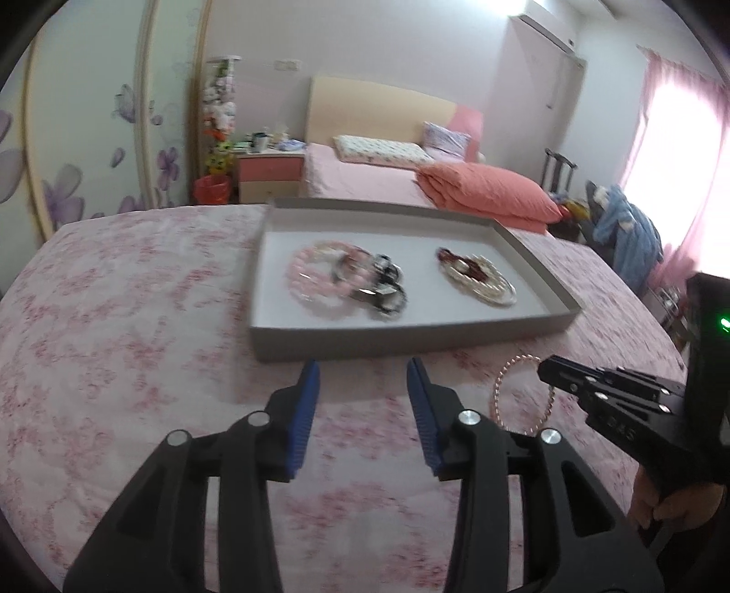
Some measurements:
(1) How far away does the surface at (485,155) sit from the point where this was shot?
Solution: 2310 mm
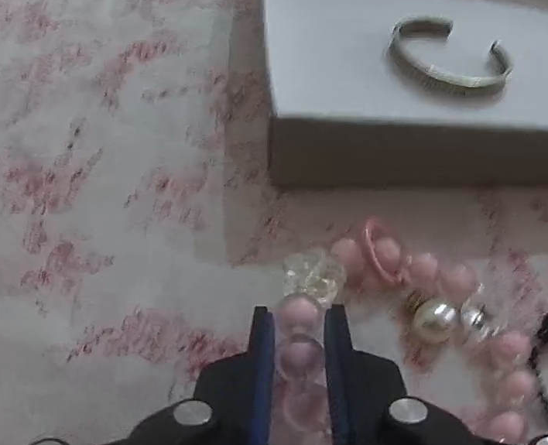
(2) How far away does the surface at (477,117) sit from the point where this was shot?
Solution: 210 mm
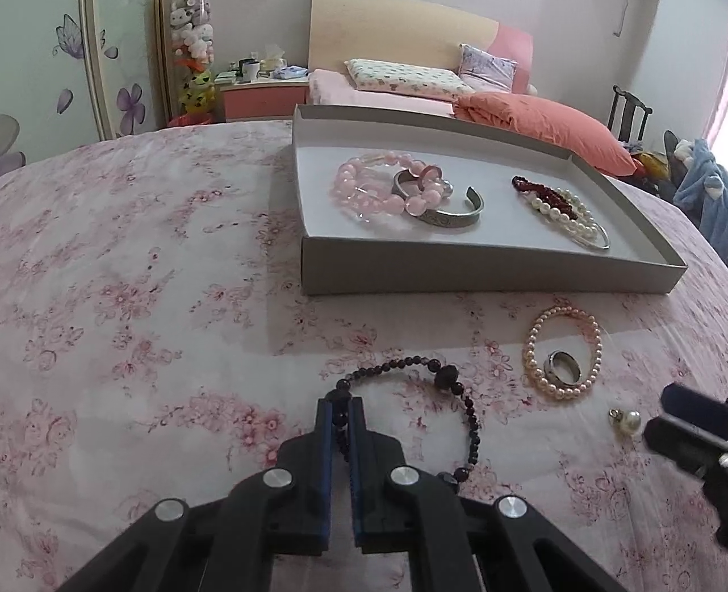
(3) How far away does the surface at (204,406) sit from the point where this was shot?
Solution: 122 mm
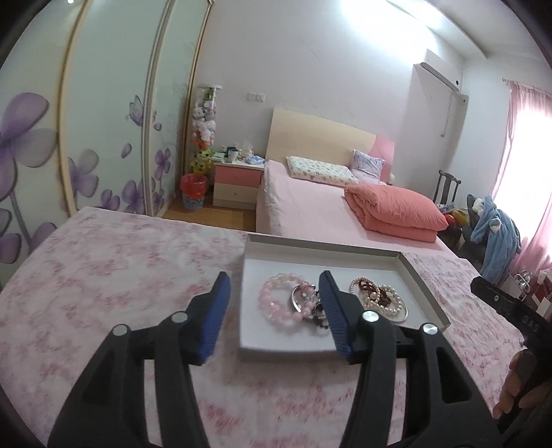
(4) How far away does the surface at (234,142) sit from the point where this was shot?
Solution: 2113 mm
